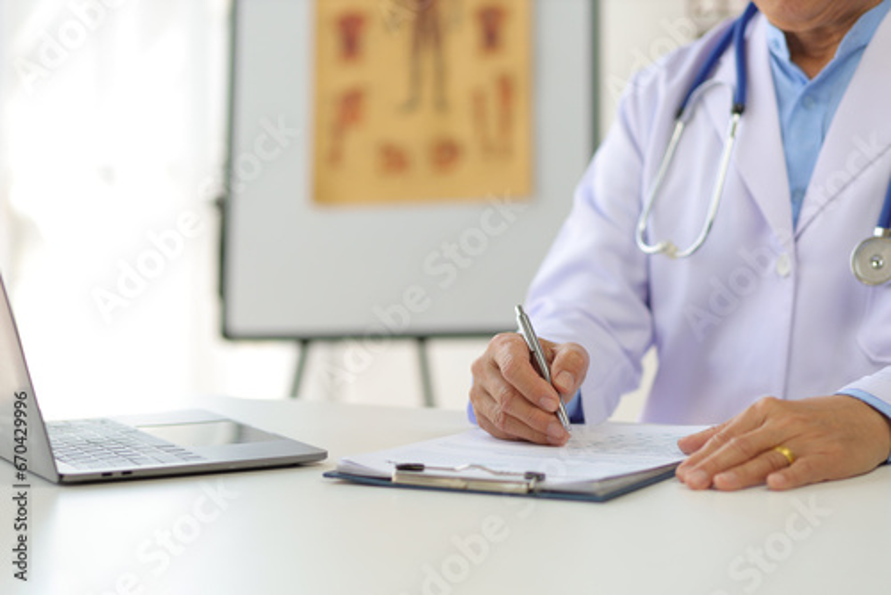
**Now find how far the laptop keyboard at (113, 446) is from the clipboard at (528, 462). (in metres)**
About 0.359 metres

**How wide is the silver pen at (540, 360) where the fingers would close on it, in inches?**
About 0.4 inches

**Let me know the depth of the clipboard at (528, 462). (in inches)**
About 48.0 inches

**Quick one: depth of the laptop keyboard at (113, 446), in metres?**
About 1.281 metres

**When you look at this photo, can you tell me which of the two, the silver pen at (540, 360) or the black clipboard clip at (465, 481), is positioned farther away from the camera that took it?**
The silver pen

